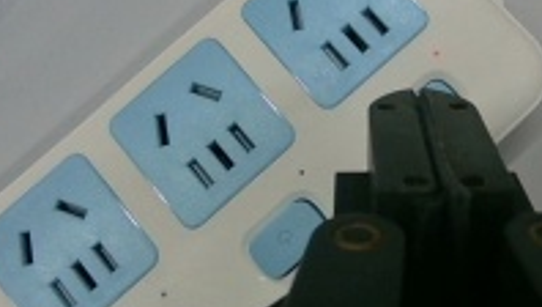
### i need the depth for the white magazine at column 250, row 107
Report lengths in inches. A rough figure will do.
white magazine not visible

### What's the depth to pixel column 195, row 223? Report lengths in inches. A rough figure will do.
6

